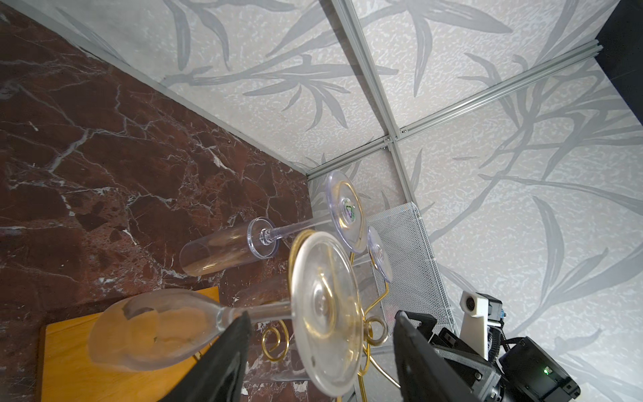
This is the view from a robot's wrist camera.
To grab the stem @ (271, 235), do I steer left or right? Left
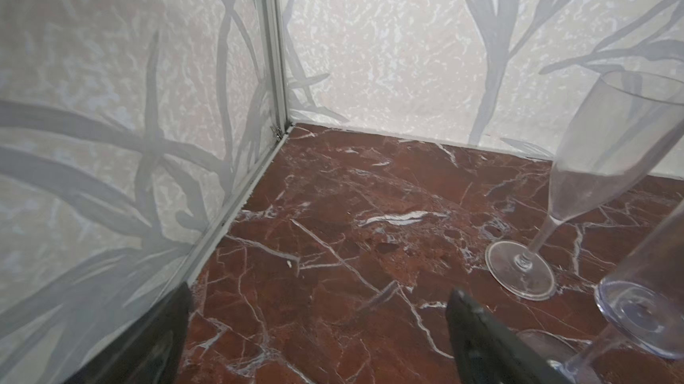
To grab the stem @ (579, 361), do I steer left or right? Right
